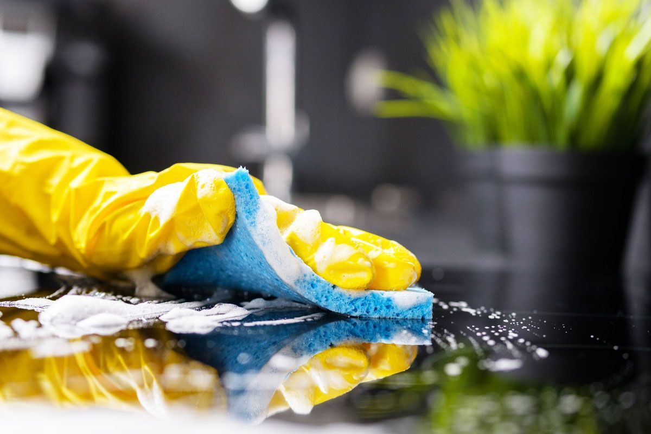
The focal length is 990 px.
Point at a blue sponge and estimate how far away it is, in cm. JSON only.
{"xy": [282, 266], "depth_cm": 44.0}
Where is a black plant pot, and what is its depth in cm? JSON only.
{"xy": [566, 208], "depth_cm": 72.3}
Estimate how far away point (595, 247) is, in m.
0.724
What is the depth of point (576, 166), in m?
0.718
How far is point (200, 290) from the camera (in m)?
0.519
